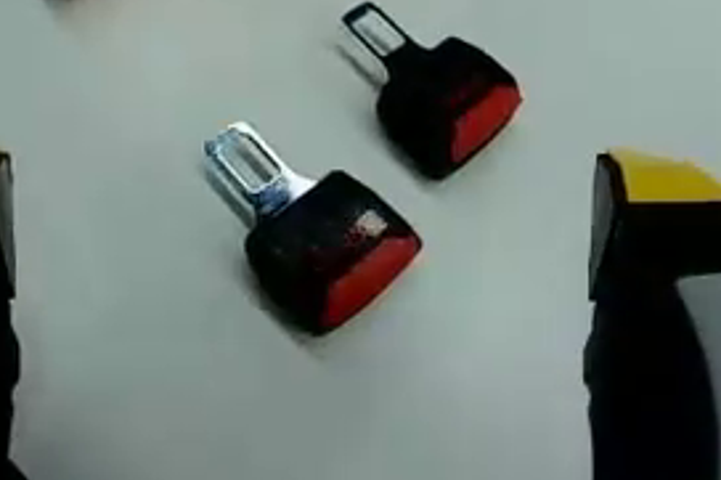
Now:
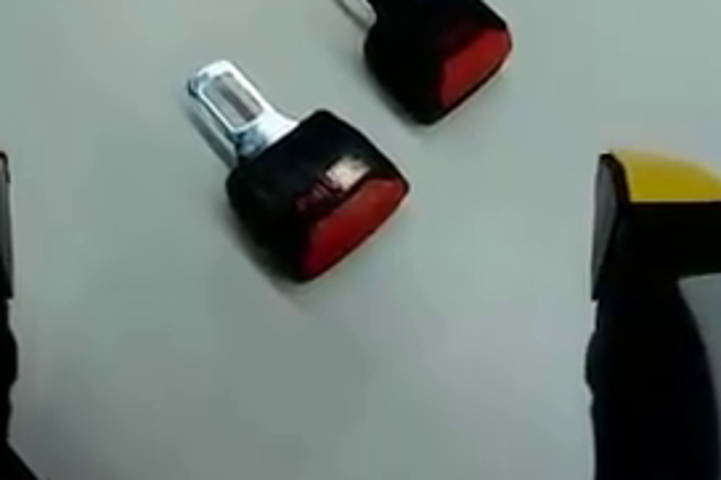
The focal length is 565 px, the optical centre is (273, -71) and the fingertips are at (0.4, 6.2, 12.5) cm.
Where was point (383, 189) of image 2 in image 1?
[396, 247]
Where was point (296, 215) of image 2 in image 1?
[312, 274]
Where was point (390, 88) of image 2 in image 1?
[403, 146]
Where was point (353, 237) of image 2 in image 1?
[369, 292]
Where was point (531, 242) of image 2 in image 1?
[538, 291]
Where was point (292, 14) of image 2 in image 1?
[305, 74]
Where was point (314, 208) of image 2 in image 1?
[330, 266]
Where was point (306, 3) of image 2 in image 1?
[318, 63]
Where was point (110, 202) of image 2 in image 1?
[128, 260]
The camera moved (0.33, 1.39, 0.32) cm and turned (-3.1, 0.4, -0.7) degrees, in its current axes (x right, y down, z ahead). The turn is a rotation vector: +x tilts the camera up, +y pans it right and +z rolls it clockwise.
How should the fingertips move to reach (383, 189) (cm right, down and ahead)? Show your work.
In image 1: (396, 247)
Lens distortion: too large to triangulate
Estimated depth ~ 17.7 cm
Right of the camera ~ 3.7 cm
Down from the camera ~ 8.9 cm
From the fingertips = (right, down, depth) - fingertips = (3.7, 8.9, 17.7) - (0.4, 6.2, 12.5) = (3.3, 2.7, 5.2) cm
Is that point where the fingertips would close? no
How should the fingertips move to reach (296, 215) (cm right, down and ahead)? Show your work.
In image 1: (312, 274)
Lens distortion: too large to triangulate
Estimated depth ~ 16.7 cm
Right of the camera ~ 0.7 cm
Down from the camera ~ 9.3 cm
From the fingertips = (right, down, depth) - fingertips = (0.7, 9.3, 16.7) - (0.4, 6.2, 12.5) = (0.3, 3.1, 4.2) cm
Is that point where the fingertips would close? no
